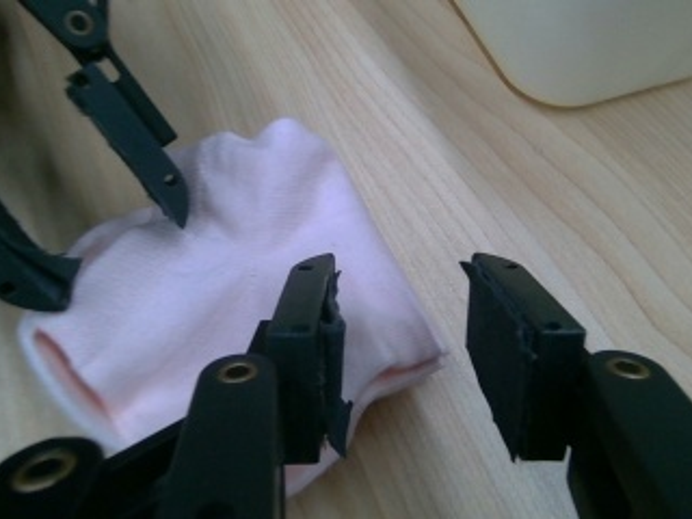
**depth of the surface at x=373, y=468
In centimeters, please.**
approx. 12.2 centimeters

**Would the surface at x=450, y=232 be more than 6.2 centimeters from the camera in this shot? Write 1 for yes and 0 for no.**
1

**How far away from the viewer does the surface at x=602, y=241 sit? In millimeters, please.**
approx. 155 millimeters

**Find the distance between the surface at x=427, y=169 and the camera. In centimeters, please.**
approx. 16.4 centimeters

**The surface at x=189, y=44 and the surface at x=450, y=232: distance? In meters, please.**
approx. 0.125 meters

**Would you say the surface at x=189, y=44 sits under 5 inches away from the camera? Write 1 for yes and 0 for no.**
0

